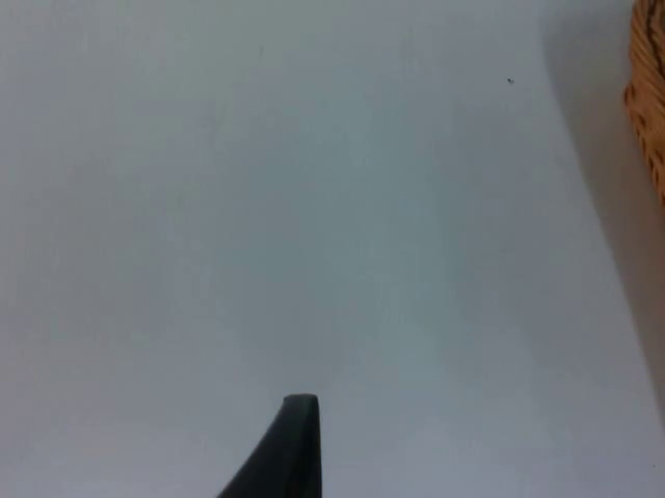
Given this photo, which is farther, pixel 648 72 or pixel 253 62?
pixel 253 62

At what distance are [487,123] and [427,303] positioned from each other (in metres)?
0.119

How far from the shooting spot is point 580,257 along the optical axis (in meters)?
0.375

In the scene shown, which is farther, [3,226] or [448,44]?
[448,44]

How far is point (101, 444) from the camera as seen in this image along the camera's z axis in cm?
33.7

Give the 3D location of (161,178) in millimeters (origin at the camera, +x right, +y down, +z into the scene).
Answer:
(-102, -48, 372)

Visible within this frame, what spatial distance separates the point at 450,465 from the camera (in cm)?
34.4

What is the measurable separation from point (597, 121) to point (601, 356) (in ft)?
0.472

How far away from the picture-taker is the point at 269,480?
8.7 cm

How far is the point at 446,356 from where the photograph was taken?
35.7 cm

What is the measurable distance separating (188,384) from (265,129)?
15.5 centimetres

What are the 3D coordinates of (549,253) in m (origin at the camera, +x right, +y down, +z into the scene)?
(0.124, -0.004, 0.374)

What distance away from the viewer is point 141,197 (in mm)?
369

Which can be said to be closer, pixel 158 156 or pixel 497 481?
pixel 497 481

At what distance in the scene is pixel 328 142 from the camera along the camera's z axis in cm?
38.3

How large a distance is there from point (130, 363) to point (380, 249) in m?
0.153

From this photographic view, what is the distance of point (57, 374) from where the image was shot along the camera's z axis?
0.344 m

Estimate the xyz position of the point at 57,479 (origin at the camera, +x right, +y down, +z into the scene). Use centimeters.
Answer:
(-14.4, 11.3, 33.2)

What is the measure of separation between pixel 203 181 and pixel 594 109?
0.798ft

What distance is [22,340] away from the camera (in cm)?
34.7

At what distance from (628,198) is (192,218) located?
25.8 cm
